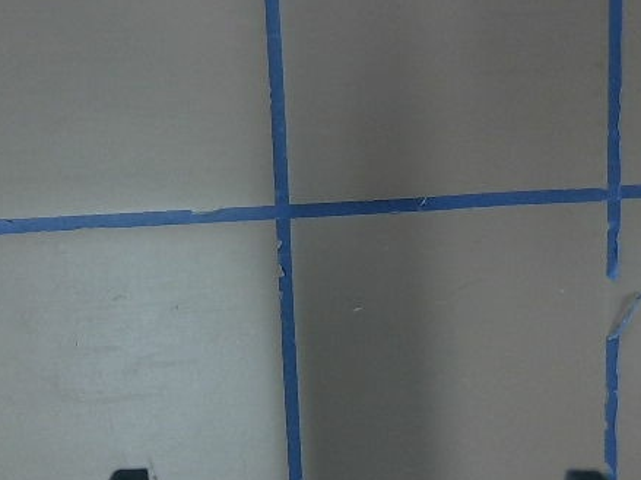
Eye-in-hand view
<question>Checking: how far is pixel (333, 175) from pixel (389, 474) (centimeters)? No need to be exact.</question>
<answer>23 centimeters</answer>
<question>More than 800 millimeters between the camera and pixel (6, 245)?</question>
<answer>no</answer>
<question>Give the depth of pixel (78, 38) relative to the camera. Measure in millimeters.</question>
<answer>455 millimeters</answer>
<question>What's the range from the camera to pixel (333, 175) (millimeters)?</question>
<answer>481 millimeters</answer>
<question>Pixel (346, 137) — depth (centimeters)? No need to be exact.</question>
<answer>48 centimeters</answer>
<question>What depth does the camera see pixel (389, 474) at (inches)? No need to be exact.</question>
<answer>20 inches</answer>
